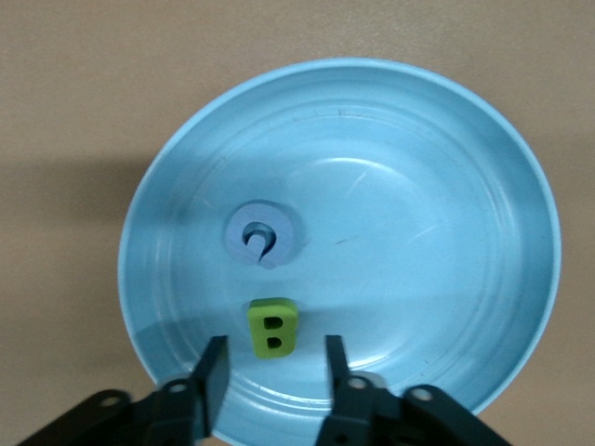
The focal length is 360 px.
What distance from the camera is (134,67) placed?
154 mm

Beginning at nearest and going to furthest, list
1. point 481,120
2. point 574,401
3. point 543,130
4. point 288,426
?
1. point 481,120
2. point 543,130
3. point 288,426
4. point 574,401

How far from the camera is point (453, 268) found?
0.594ft

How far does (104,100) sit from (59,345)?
0.128m

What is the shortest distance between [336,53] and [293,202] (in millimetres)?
68

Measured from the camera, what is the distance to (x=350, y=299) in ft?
0.604

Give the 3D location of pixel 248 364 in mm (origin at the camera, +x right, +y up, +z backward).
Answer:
(-27, -75, -191)

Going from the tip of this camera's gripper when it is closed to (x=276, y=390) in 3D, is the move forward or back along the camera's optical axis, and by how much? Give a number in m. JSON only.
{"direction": "forward", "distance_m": 0.032}

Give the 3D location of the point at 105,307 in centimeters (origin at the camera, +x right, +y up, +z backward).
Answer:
(-9.9, -4.2, -18.3)

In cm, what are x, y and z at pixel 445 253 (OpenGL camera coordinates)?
(7.3, -1.4, -17.9)

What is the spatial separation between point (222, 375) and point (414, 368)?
107 millimetres

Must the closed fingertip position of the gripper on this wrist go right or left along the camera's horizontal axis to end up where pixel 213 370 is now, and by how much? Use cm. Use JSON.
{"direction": "left", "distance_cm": 2.1}

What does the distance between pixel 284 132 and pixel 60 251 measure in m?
0.123

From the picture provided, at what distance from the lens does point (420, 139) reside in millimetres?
161

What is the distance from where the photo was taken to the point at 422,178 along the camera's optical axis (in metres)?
0.168

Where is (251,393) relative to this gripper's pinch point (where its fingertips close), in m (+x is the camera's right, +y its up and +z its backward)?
(-0.015, -0.032, -0.030)

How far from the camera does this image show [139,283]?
160mm

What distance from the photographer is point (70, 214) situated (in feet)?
0.554

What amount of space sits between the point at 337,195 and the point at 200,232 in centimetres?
6.7

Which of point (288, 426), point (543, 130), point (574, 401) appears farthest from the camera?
point (574, 401)

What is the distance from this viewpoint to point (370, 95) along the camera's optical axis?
0.492ft

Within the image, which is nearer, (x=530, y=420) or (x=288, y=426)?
(x=288, y=426)

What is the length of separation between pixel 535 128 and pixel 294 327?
151 millimetres

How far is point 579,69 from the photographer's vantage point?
0.163m

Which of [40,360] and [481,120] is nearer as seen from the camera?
[481,120]

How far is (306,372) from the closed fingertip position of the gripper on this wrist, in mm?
40

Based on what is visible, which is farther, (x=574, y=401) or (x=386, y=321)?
(x=574, y=401)
